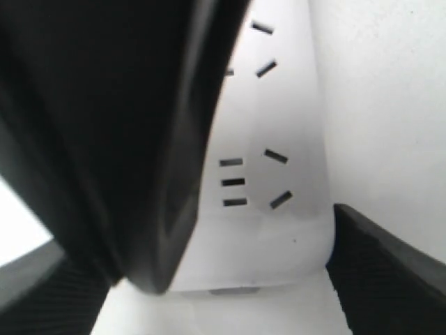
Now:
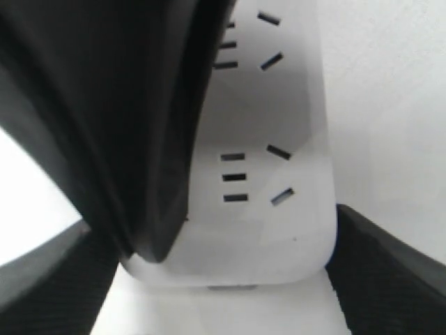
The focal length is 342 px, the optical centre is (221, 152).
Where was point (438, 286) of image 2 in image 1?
on the gripper
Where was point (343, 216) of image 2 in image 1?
on the gripper
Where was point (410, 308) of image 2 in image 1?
on the gripper
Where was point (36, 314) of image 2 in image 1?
on the gripper
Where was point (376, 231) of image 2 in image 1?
on the gripper
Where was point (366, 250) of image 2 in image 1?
on the gripper
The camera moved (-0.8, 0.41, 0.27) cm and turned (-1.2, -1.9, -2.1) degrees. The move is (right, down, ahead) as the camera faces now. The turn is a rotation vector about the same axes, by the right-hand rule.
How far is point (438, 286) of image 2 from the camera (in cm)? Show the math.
In image 1: it moves with the camera, so can't triangulate
Depth: about 6.8 cm
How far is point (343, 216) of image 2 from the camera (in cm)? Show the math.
In image 1: it moves with the camera, so can't triangulate
Depth: about 10.7 cm
